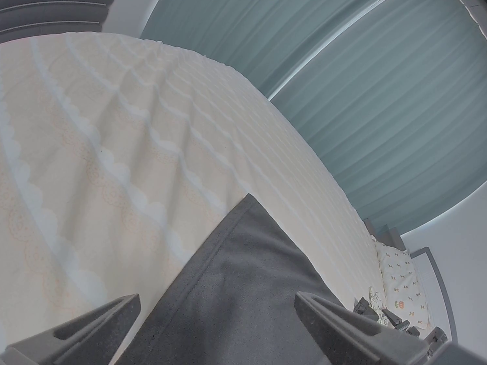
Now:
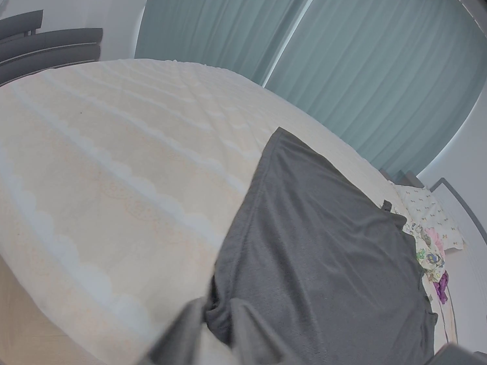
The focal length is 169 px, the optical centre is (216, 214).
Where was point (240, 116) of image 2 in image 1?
[176, 168]
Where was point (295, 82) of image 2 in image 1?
[307, 103]
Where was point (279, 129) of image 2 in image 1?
[249, 198]
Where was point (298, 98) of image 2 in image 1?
[304, 122]
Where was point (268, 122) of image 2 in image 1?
[239, 172]
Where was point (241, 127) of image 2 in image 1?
[155, 207]
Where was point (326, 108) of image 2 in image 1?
[330, 141]
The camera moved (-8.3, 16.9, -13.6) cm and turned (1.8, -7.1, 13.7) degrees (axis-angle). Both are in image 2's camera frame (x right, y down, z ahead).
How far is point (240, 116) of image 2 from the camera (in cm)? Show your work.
Match in image 1: (176, 168)
Lens distortion: too large to triangulate
Depth ~ 32.4 cm
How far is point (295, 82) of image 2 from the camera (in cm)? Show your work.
Match in image 1: (307, 103)
Lens distortion: too large to triangulate
Depth ~ 114.1 cm
